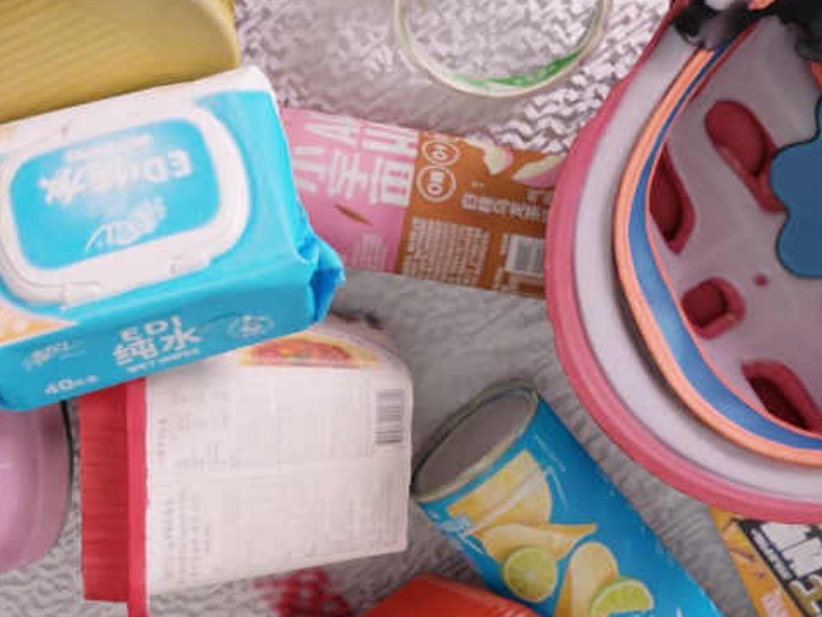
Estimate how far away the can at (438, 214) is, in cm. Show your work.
Opposite edges: (280, 115), (563, 162)
True size ≈ 11.2 cm
Size in the image = √((563 − 280)² + (162 − 115)²) = 287 px
Focal length ≈ 1570 px
Depth = focal length × true size ÷ size in the image = 1570 × 11.2 ÷ 287 = 61.3 cm
